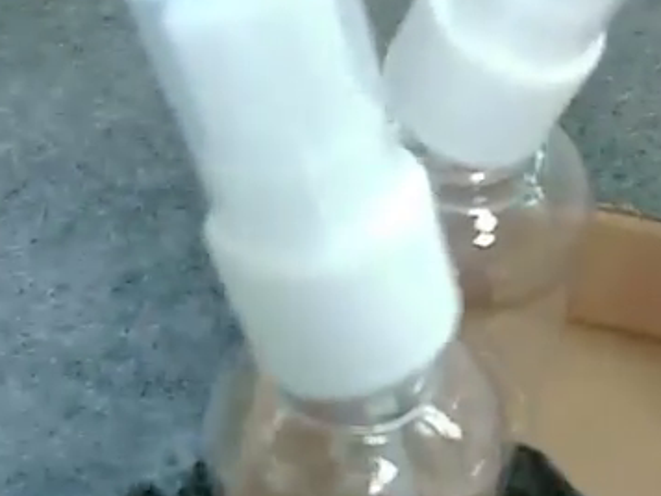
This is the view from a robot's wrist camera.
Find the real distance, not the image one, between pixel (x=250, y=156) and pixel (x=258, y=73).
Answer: Approximately 0.7 cm.
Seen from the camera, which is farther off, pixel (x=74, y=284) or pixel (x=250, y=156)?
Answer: I think pixel (x=74, y=284).
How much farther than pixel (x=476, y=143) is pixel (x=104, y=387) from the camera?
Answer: About 10.8 cm further away.
